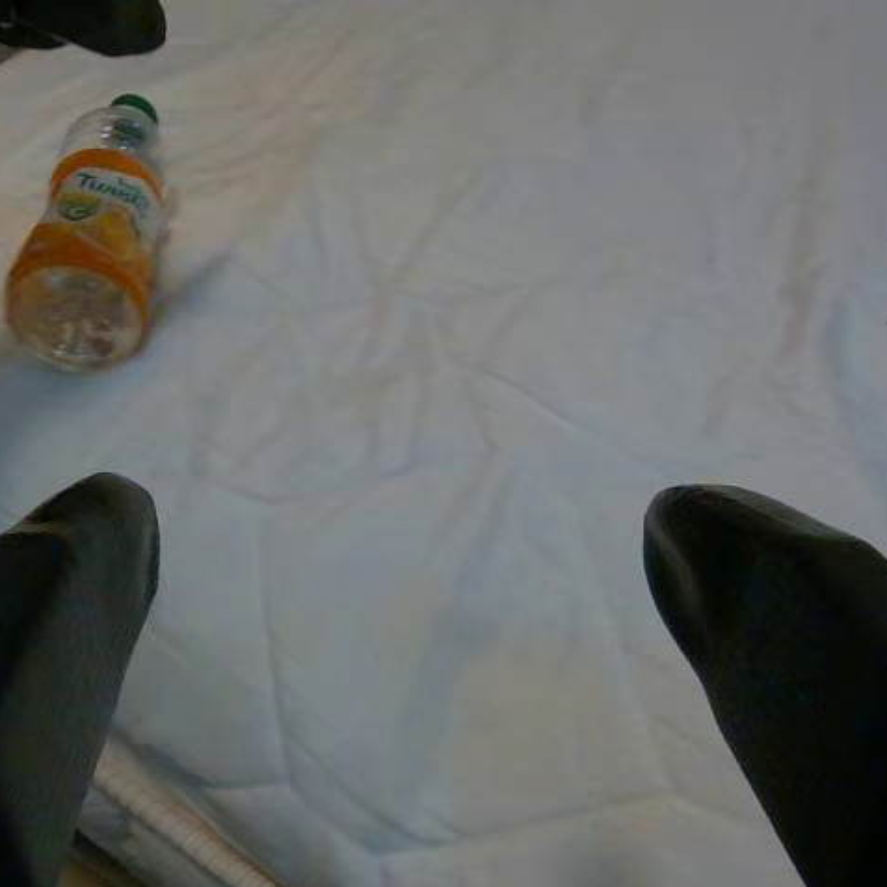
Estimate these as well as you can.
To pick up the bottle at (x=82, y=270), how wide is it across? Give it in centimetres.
5.6cm.
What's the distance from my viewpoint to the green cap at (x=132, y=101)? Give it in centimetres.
43.6cm.
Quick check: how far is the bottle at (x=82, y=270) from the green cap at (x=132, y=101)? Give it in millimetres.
171mm.
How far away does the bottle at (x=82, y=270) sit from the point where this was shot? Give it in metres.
0.321m.
